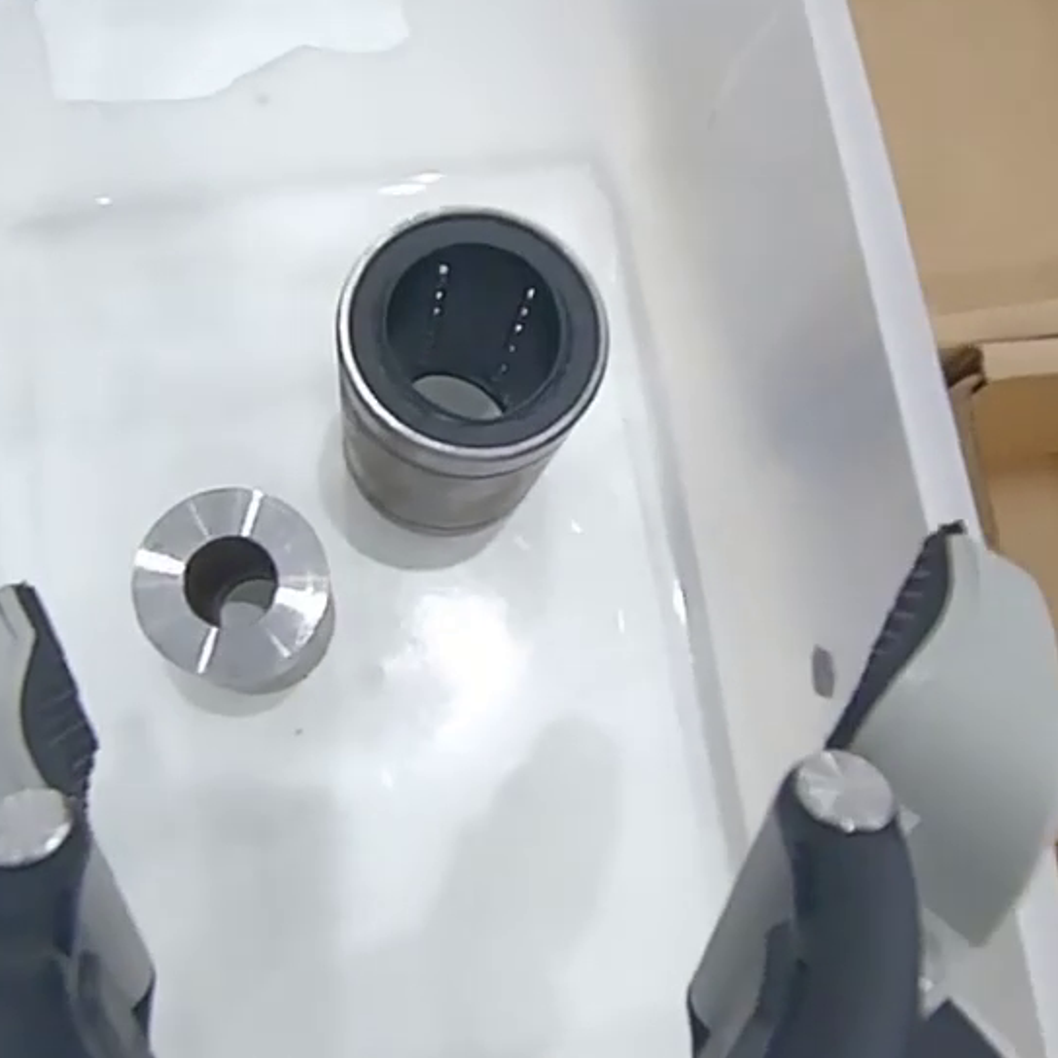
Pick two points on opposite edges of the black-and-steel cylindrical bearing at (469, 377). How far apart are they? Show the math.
Physical size ≈ 5.0 cm
Opposite edges: (347, 291), (560, 441)
Size in the image = √((560 - 347)² + (441 - 291)²) = 261 px
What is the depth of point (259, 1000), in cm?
21.7
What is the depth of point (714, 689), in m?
0.236
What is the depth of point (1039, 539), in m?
0.249
